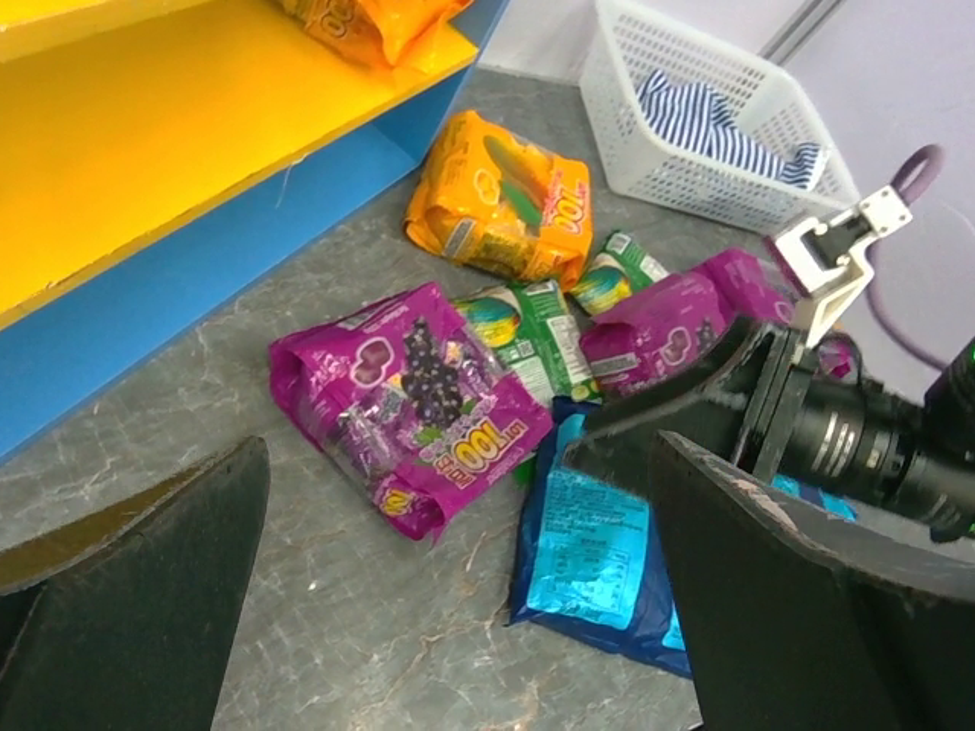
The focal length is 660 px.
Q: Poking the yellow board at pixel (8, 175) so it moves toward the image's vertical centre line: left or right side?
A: Left
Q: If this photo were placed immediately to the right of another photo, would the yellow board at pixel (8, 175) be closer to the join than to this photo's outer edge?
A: Yes
